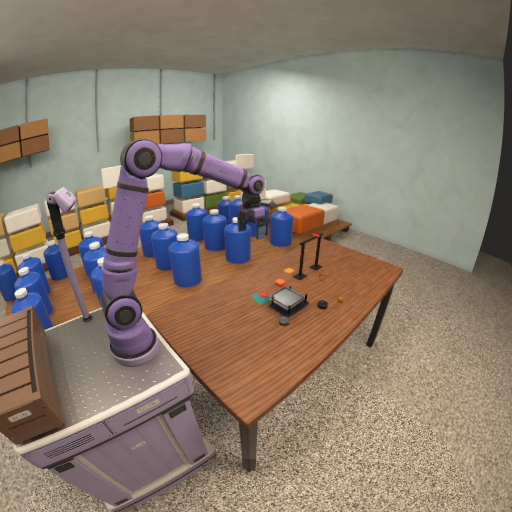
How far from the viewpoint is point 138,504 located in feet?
2.672

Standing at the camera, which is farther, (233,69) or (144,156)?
(233,69)

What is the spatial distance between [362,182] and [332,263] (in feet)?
10.729

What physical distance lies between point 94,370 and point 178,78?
266.28 inches

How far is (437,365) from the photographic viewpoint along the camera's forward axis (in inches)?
69.51

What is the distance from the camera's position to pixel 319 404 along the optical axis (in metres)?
1.582

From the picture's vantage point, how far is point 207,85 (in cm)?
582.9

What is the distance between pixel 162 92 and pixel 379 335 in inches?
257.70

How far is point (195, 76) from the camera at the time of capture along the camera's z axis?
5.488m

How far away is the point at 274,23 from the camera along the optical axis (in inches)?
107.83

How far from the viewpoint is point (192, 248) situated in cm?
249.0

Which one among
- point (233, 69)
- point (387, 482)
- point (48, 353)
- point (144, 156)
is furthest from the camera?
point (233, 69)

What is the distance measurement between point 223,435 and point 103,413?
1.067m

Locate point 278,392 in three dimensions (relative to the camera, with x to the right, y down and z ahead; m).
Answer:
(0.084, 0.507, 0.865)

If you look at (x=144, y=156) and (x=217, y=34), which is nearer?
(x=144, y=156)

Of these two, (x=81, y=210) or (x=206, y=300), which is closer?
(x=206, y=300)

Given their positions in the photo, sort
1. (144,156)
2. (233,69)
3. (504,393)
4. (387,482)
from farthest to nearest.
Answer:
(233,69), (504,393), (387,482), (144,156)

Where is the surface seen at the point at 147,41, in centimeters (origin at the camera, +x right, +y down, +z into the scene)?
(-184.6, -364.9, 303.8)

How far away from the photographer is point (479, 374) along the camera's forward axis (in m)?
1.557

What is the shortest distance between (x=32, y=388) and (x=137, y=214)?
1.983ft

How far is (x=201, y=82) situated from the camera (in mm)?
5676

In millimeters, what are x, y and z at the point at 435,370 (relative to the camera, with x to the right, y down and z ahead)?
(1571, 1002, 1720)

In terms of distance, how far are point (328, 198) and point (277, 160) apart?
176.9 centimetres
